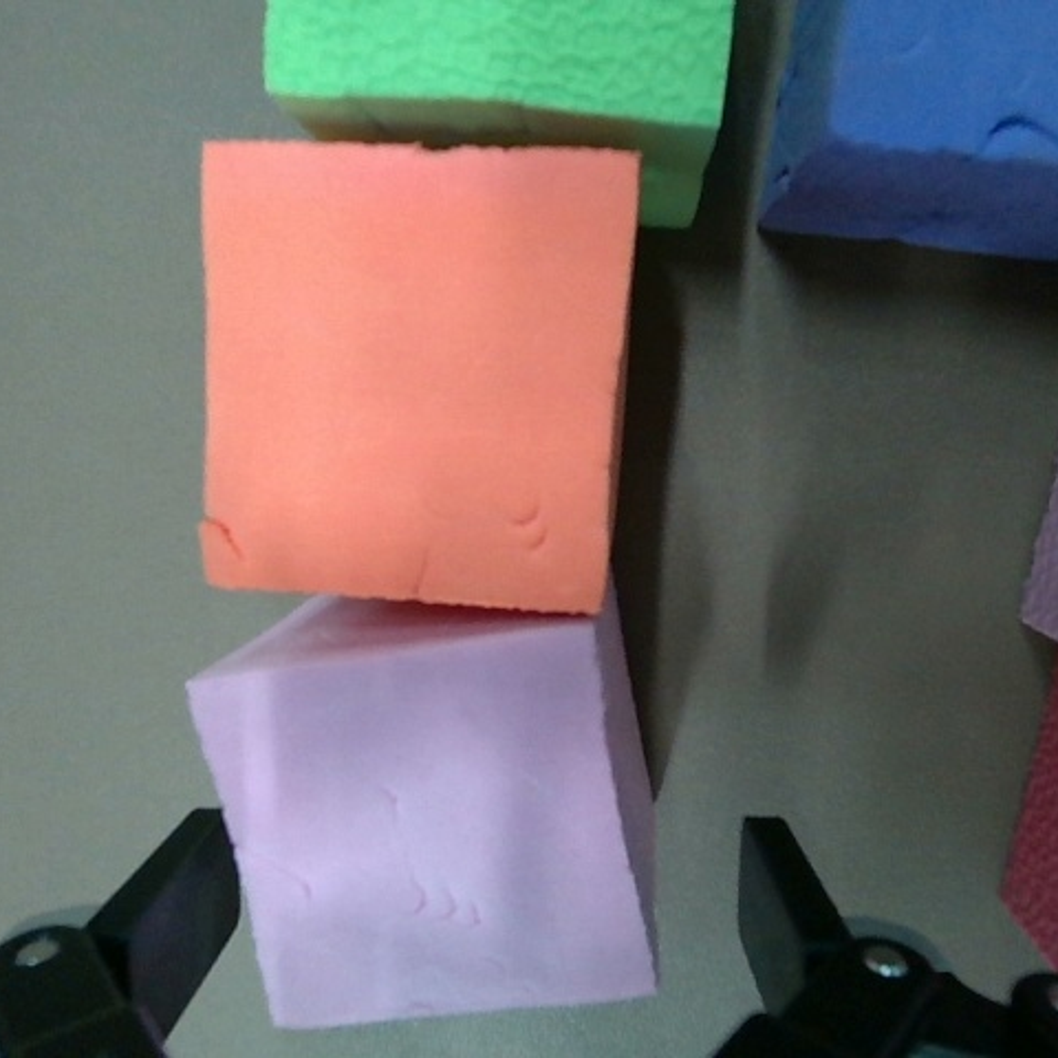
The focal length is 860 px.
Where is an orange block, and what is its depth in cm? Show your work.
Location: (417, 307)
Opposite edges: (410, 599), (421, 149)
Apparent size = √((421 - 410)² + (599 - 149)²) = 450 px
True size ≈ 6.1 cm
Depth = focal length × true size / apparent size = 860 × 6.1 / 450 = 11.7 cm
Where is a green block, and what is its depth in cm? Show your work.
Location: (629, 76)
Opposite edges: (292, 113), (719, 113)
Apparent size = 719 - 292 = 427 px
True size ≈ 5.8 cm
Depth = focal length × true size / apparent size = 860 × 5.8 / 427 = 11.7 cm
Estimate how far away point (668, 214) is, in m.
0.15
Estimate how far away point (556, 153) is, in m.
0.11
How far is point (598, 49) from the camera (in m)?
0.11
